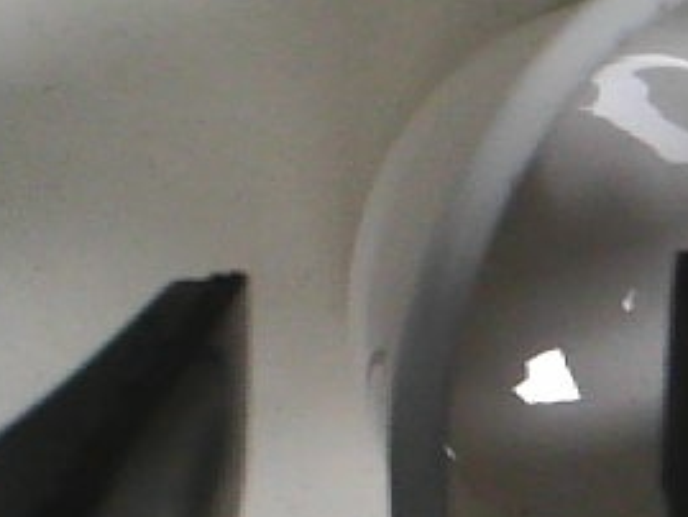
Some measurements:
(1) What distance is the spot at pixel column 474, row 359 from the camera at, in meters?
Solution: 0.188 m.
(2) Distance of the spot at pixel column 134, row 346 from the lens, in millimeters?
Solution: 108 mm.
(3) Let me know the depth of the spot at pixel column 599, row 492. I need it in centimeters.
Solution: 19.2 cm.
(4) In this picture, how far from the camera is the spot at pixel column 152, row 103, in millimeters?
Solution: 179 mm.
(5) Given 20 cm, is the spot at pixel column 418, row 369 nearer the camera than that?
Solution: Yes.
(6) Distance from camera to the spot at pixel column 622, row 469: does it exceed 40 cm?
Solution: No.
